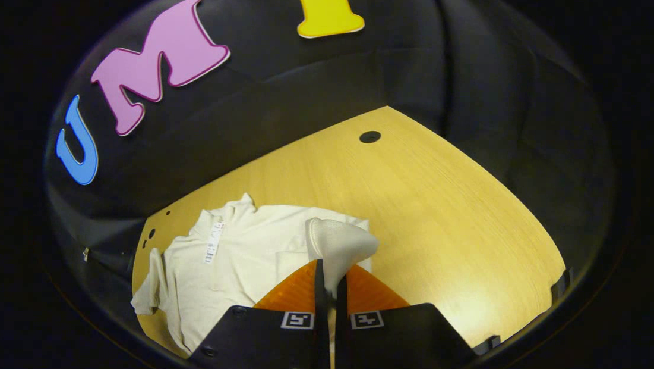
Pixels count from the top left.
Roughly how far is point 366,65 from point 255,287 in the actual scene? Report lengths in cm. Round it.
Roughly 60 centimetres

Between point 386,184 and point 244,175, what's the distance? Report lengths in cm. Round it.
Roughly 38 centimetres

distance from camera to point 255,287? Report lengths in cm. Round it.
Roughly 24 centimetres

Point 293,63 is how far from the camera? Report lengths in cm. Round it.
Roughly 34 centimetres

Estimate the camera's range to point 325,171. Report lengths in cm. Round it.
Roughly 40 centimetres

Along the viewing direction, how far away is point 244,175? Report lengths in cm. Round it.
Roughly 50 centimetres

